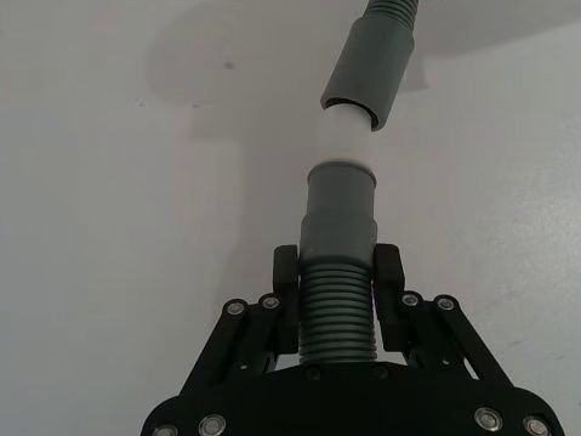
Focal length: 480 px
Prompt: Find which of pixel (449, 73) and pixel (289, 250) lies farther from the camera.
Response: Pixel (449, 73)

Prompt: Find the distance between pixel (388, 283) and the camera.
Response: 6.1 inches

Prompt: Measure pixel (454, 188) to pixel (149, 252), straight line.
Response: 5.6 inches

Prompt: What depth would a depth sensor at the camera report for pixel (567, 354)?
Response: 7.4 inches

